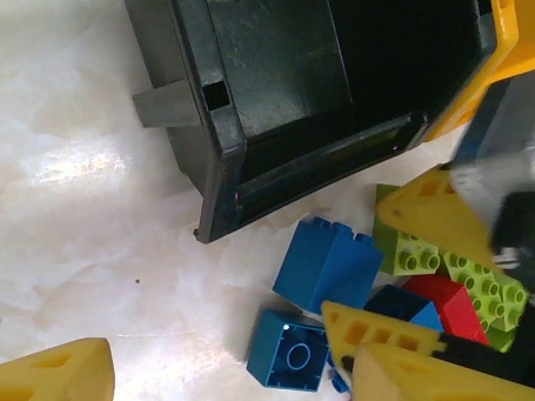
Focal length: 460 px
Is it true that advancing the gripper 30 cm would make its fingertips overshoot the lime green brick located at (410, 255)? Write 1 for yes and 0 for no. 1
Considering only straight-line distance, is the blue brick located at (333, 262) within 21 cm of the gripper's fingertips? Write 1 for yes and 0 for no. 1
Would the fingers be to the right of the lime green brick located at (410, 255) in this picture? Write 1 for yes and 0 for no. 0
